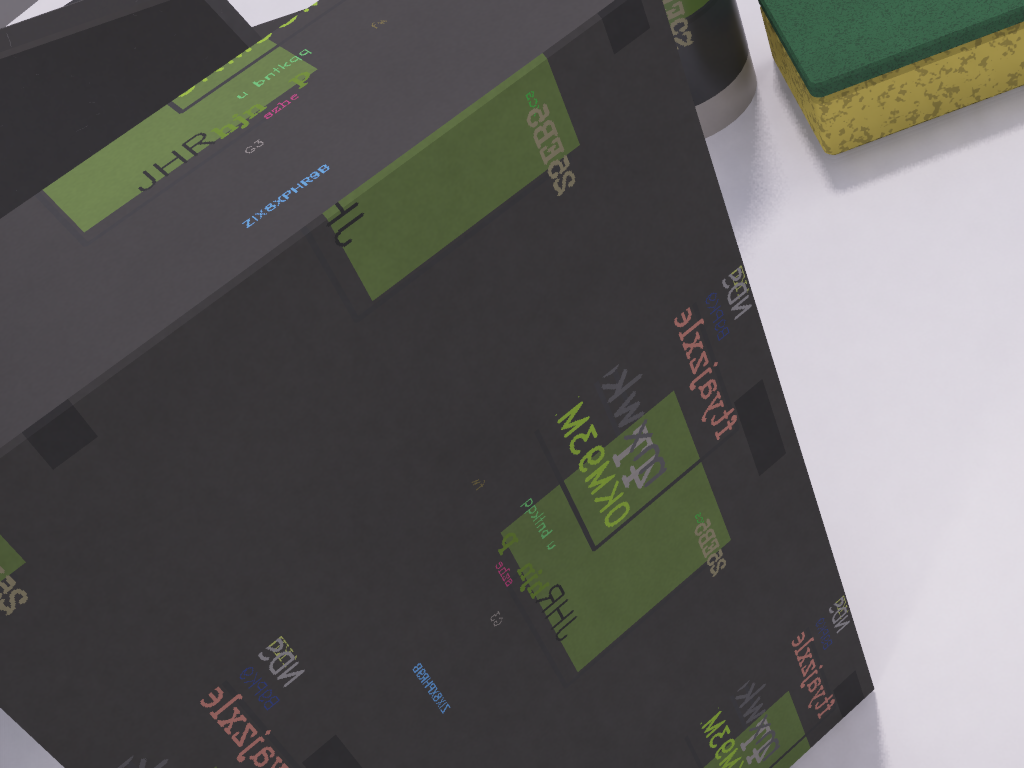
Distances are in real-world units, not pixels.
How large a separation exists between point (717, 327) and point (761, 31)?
33.7 cm

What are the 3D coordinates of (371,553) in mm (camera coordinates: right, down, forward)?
(-24, 29, 249)

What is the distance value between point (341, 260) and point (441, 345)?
2.6 cm

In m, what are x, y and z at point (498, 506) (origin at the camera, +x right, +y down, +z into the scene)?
(-0.002, 0.022, 0.261)

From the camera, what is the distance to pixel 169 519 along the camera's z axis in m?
0.222

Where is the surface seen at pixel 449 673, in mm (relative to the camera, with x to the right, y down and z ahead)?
(-12, 54, 273)

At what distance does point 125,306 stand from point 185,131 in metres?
0.042

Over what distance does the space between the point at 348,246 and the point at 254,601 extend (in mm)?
62

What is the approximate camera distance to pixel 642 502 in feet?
0.930

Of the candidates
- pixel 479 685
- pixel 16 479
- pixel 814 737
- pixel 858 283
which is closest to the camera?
pixel 16 479

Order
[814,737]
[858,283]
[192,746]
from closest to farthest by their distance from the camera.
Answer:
[192,746], [814,737], [858,283]

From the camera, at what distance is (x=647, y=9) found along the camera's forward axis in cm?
23.1

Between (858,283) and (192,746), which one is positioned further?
(858,283)

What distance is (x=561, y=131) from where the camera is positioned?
232 millimetres

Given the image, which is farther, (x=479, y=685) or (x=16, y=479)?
(x=479, y=685)

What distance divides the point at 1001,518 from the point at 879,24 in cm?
19.4

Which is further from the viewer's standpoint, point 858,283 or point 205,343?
point 858,283

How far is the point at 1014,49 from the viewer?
493 millimetres

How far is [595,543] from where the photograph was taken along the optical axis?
0.921 ft

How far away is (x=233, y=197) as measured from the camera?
0.225 metres

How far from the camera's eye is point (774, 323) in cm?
46.7

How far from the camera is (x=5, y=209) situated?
41.1 cm
